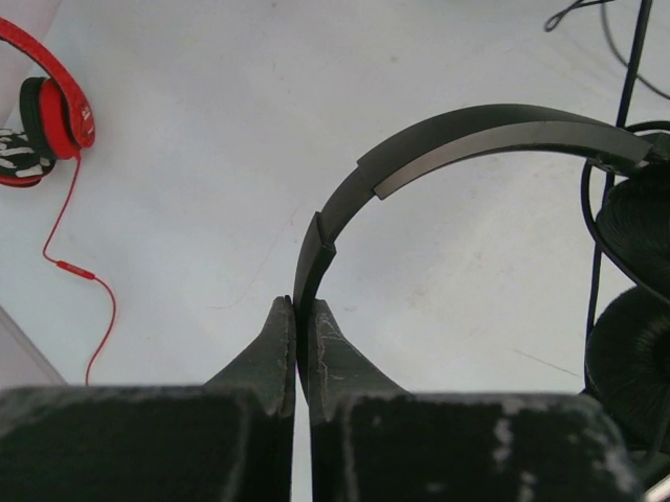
Question: Along the viewing direction, how far away is the point at (50, 313)?
Answer: 566 millimetres.

Question: Depth reading at the point at (276, 22)?
Answer: 440 millimetres.

Question: The point at (15, 440) — depth?
Answer: 30 millimetres.

Question: Is the point at (386, 59) more distant from the camera than 200 millimetres?
Answer: Yes.

Question: If I'm looking through this camera, how far away is the point at (627, 366)?
Answer: 179 millimetres.

Question: Which is more close to camera, the point at (9, 122) or the point at (615, 50)?
Answer: The point at (615, 50).

